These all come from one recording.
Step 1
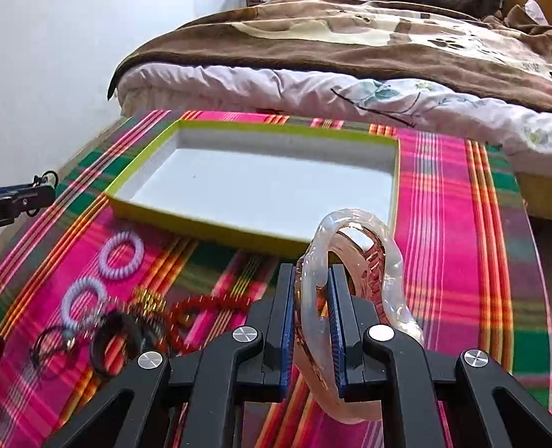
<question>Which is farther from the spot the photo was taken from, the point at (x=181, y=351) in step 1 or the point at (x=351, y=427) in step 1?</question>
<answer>Between the point at (x=181, y=351) in step 1 and the point at (x=351, y=427) in step 1, the object deeper in the scene is the point at (x=181, y=351) in step 1.</answer>
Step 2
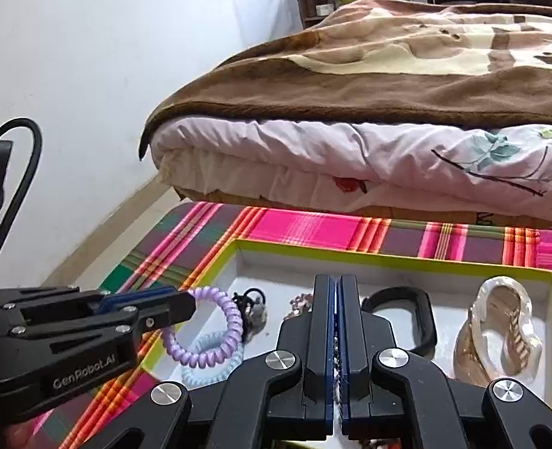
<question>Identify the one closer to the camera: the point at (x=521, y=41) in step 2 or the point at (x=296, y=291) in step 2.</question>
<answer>When the point at (x=521, y=41) in step 2 and the point at (x=296, y=291) in step 2 are compared by distance to the camera, the closer is the point at (x=296, y=291) in step 2.</answer>
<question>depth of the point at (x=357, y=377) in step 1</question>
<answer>The camera depth at the point at (x=357, y=377) in step 1 is 6 cm.</answer>
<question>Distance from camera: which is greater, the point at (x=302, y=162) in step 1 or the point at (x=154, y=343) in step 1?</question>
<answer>Between the point at (x=302, y=162) in step 1 and the point at (x=154, y=343) in step 1, the more distant from the lens is the point at (x=302, y=162) in step 1.</answer>
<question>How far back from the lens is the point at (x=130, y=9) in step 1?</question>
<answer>The point at (x=130, y=9) in step 1 sits 125 cm from the camera.</answer>
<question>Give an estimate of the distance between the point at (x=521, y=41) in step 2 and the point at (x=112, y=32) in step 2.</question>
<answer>Going straight from the point at (x=521, y=41) in step 2 to the point at (x=112, y=32) in step 2 covers 155 cm.</answer>
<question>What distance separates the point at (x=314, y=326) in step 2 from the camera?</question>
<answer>The photo places the point at (x=314, y=326) in step 2 at a depth of 10 cm.</answer>
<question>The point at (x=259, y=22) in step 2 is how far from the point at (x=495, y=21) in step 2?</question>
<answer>Measured point to point, the point at (x=495, y=21) in step 2 and the point at (x=259, y=22) in step 2 are 141 cm apart.</answer>
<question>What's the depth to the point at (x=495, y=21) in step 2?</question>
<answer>The point at (x=495, y=21) in step 2 appears at a camera distance of 115 cm.</answer>
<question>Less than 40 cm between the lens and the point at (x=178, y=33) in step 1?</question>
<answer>no</answer>
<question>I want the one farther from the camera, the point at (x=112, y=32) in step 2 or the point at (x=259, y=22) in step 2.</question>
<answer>For the point at (x=112, y=32) in step 2 versus the point at (x=259, y=22) in step 2, the deeper object is the point at (x=259, y=22) in step 2.</answer>
